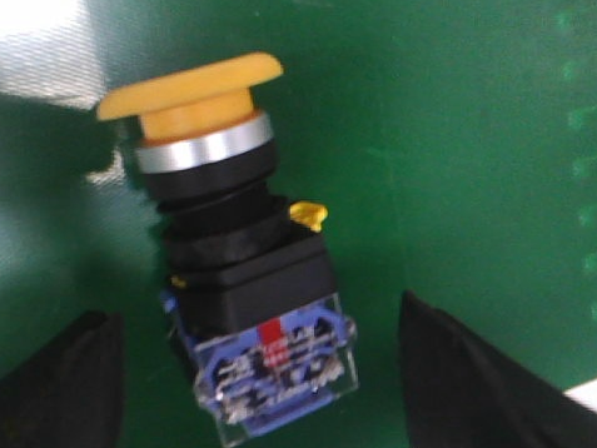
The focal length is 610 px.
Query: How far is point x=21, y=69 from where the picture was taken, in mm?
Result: ~126 mm
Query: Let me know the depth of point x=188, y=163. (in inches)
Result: ~4.6 in
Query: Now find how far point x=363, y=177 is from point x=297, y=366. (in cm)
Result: ~4.9 cm
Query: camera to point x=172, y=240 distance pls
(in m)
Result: ~0.126 m
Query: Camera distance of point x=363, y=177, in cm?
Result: ~15.2 cm
